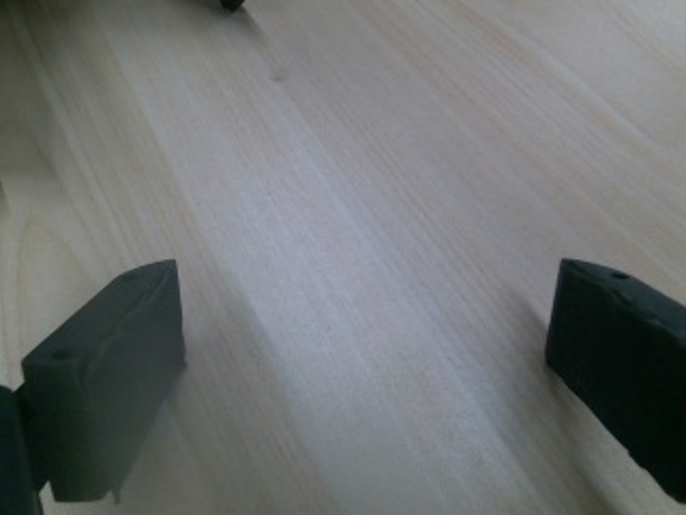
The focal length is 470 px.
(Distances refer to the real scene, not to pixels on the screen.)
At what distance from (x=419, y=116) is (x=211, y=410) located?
0.321ft

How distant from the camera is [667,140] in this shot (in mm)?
135

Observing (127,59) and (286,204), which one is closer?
(286,204)

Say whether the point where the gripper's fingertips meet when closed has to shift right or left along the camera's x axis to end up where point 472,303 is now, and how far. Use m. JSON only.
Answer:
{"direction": "right", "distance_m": 0.026}

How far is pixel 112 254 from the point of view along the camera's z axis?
0.113 m

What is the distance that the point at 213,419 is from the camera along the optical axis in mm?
95

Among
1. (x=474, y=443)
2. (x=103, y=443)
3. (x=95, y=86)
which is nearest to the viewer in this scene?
(x=103, y=443)

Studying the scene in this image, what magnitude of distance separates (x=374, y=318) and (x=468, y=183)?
47mm

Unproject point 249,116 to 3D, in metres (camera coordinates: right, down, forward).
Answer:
(-0.028, -0.041, 0.136)

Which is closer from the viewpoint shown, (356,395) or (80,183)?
(356,395)

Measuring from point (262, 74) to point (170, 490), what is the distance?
11.8 cm

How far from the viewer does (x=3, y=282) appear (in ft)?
0.356

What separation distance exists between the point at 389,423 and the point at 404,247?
0.138ft

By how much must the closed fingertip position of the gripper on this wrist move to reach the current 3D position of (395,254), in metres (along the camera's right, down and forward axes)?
(0.009, -0.007, 0.002)

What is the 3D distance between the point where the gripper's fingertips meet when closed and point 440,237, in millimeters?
24

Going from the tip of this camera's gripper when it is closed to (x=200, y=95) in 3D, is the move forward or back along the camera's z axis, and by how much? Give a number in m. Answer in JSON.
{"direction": "forward", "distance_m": 0.028}

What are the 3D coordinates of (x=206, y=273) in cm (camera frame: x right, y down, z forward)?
(-3.3, 0.4, 11.1)

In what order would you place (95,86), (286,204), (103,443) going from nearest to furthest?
(103,443), (286,204), (95,86)

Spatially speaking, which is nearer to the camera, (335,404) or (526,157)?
(335,404)

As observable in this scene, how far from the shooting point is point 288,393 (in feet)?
0.322

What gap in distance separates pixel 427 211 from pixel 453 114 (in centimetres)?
3.6

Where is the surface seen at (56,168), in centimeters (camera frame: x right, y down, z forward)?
(-8.0, -2.5, 12.6)

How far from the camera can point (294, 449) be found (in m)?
0.093

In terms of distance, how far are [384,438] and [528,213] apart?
2.67 inches

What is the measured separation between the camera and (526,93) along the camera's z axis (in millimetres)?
143

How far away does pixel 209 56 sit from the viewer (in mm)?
149

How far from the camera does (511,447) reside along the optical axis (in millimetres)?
94
